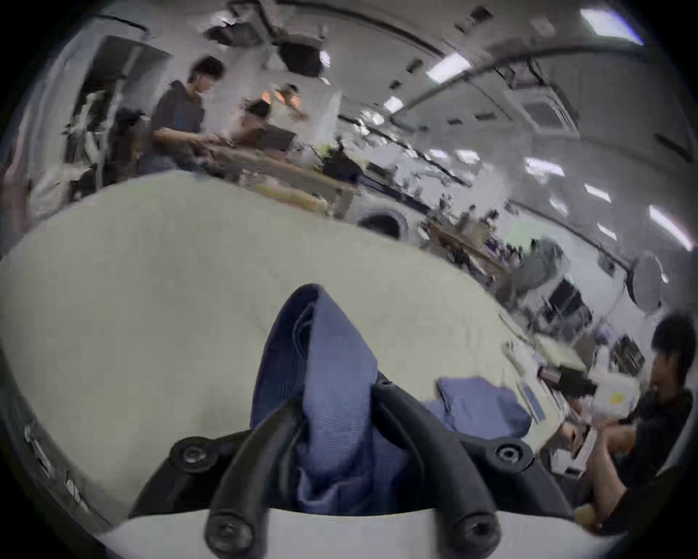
Operator: I want to know how far point (428, 163) is from the camera. I need it in metres. Format: JSON
Robot: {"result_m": 7.07}
Operator: From this vantage point, how far off is point (168, 237)? I need it in metres. Format: JSON
Robot: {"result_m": 0.34}
Operator: Give me the direct distance from point (514, 294) to point (168, 237). I need it in metres. Format: JSON
Robot: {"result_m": 1.86}
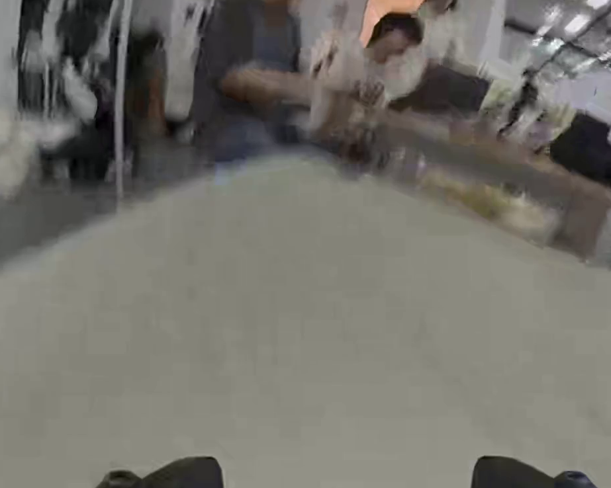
Operator: I want to know how far point (251, 352) is from the camera. I need it in metres. Format: JSON
Robot: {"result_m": 0.36}
Operator: From this vantage point, how far off is point (531, 151)? I need it in metres. Format: JSON
Robot: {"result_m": 1.08}
Operator: Give me the direct distance from point (296, 288) to point (429, 93). I need it in metres. Format: JSON
Robot: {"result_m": 0.95}
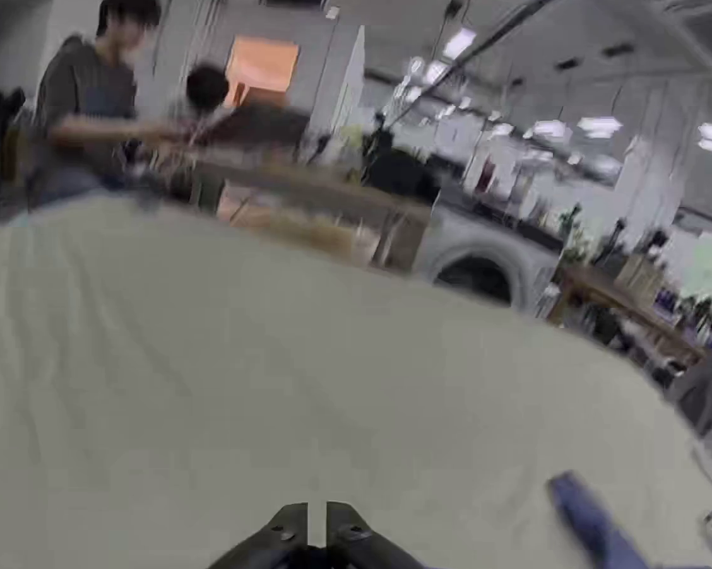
Operator: I want to know how far point (339, 110) is from the camera. I need it in metres. Format: JSON
Robot: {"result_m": 5.92}
Operator: From this vantage point, how far off is point (514, 513)? I need it in metres. Format: JSON
Robot: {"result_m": 0.32}
Operator: Give me the direct distance from point (479, 225) to point (535, 409). I need it in metres. Format: JSON
Robot: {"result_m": 0.89}
